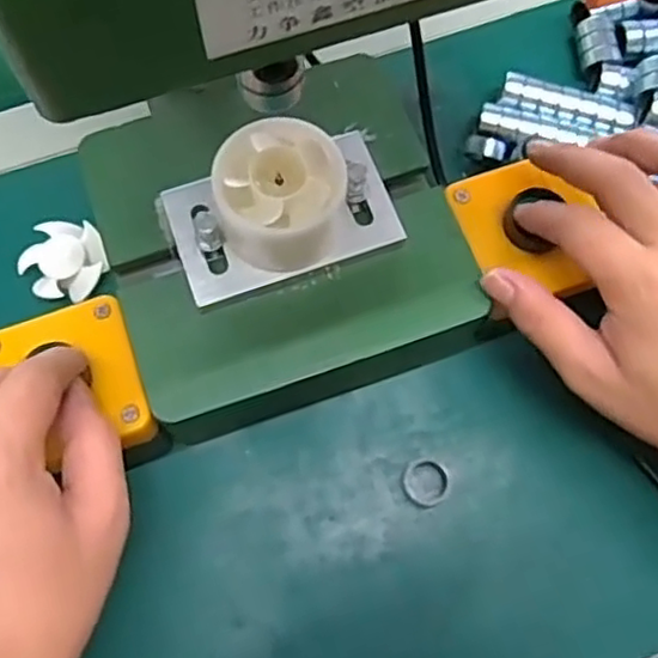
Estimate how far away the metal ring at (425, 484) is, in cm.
37.1
